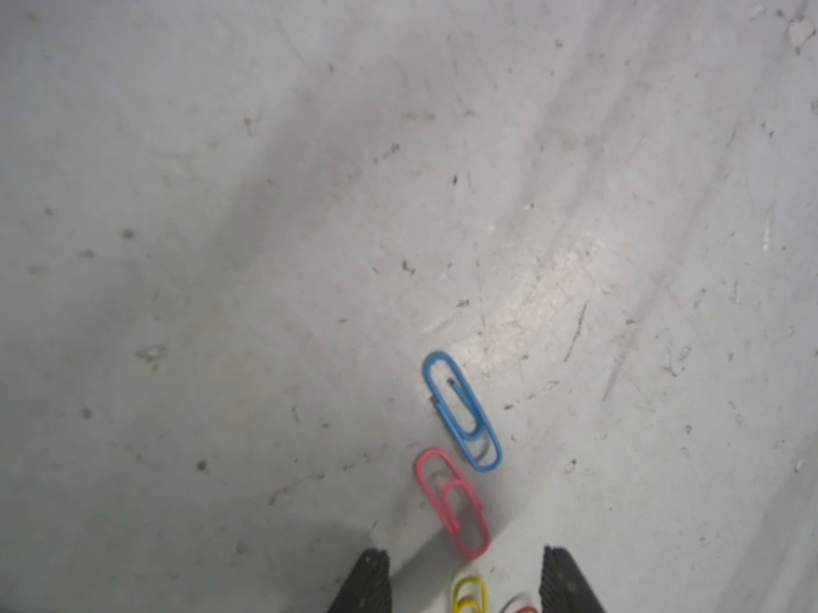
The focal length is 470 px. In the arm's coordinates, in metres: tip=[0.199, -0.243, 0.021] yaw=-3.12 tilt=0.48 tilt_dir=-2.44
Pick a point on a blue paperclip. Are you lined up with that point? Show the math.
Blue paperclip: at (480, 432)
Where the gripper would land: (442, 546)
Offset right in the image ~ 0.009 m
Offset up in the image ~ 0.024 m
Image right, in the arm's axes = (cos(yaw), sin(yaw)) = (cos(-3.12), sin(-3.12)) = (-1.000, -0.022)
Image up, in the arm's axes = (-sin(yaw), cos(yaw)) = (0.022, -1.000)
Move = offset right * image right + offset up * image up = 0.009 * (-1.000, -0.022) + 0.024 * (0.022, -1.000) = (-0.008, -0.024) m
Goal = tip + move = (0.199, -0.243) + (-0.008, -0.024) = (0.191, -0.267) m
Distance to move = sqrt((-0.008)**2 + (-0.024)**2) = 0.025 m
Lined up (within 0.02 m)? 0.025 >= 0.02, so no
